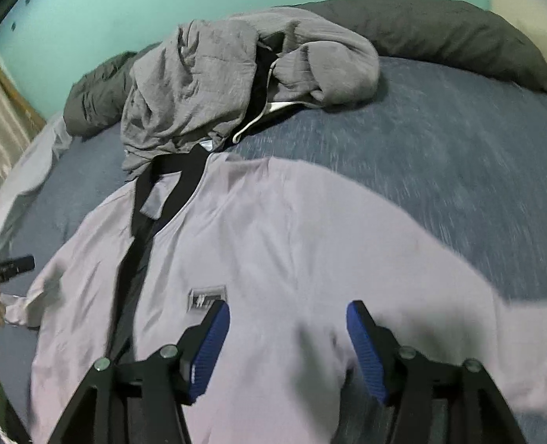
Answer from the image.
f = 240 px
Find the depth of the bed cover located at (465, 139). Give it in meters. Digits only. 0.285
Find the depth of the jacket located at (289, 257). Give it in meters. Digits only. 0.226
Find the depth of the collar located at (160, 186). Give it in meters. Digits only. 0.368
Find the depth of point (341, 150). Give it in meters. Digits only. 0.327
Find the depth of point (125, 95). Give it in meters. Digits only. 0.582
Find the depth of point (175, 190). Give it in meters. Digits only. 0.346
